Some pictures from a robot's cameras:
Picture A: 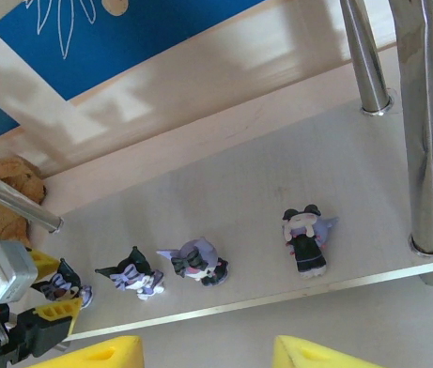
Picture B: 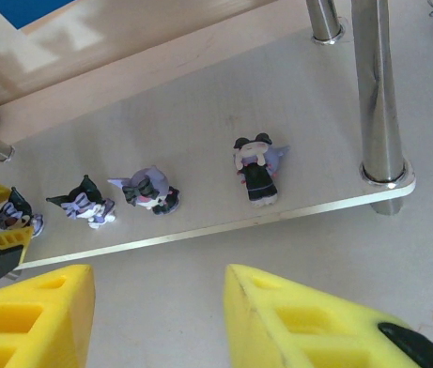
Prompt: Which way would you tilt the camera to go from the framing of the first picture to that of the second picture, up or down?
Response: down

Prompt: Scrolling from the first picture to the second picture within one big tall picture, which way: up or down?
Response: down

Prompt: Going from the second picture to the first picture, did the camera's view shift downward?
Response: no

